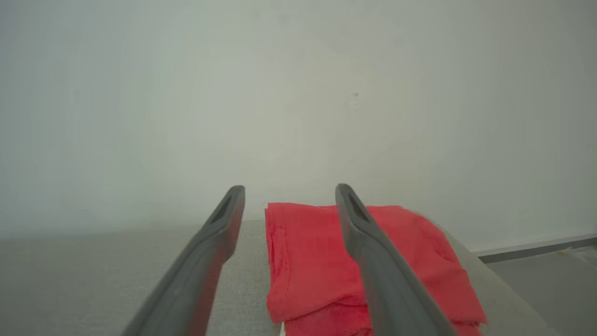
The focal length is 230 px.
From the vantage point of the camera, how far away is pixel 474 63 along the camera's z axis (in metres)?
0.480

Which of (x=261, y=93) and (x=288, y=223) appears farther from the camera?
(x=261, y=93)

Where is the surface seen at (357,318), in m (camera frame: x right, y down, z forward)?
(0.048, 0.108, 0.185)

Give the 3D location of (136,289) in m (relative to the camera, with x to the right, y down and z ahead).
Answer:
(-0.194, 0.125, 0.271)

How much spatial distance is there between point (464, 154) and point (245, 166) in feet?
1.732

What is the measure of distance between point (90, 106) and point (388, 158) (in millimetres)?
653

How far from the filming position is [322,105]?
489 millimetres

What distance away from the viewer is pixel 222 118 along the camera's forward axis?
484 mm

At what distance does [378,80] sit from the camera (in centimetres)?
47.8

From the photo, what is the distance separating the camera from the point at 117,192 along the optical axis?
525 mm

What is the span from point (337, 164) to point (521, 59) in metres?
0.466

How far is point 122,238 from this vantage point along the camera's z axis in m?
0.386

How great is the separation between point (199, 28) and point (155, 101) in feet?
0.555

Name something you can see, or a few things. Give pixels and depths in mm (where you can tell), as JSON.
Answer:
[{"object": "floor", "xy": [555, 280]}, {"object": "garment", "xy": [307, 261], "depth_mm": 239}]

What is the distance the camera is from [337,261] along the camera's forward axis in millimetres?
242

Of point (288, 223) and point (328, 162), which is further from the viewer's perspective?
point (328, 162)

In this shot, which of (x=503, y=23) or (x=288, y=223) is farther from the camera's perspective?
(x=503, y=23)

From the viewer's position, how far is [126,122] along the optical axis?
0.474 metres
